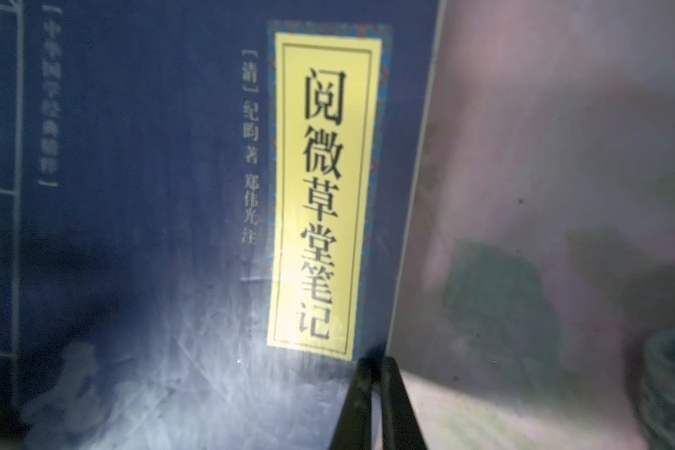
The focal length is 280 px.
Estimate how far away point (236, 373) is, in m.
0.101
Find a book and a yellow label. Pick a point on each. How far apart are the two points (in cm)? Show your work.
Book: at (205, 92), depth ~ 7.9 cm
Yellow label: at (325, 68), depth ~ 7.1 cm
Difference in the image plane ~ 3.5 cm
Depth difference = 7.9 - 7.1 = 0.8 cm
Distance = sqrt(difference in the image plane**2 + depth difference**2) = sqrt(3.5**2 + 0.8**2) = 3.6 cm
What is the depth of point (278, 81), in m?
0.073
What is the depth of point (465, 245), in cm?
8.8
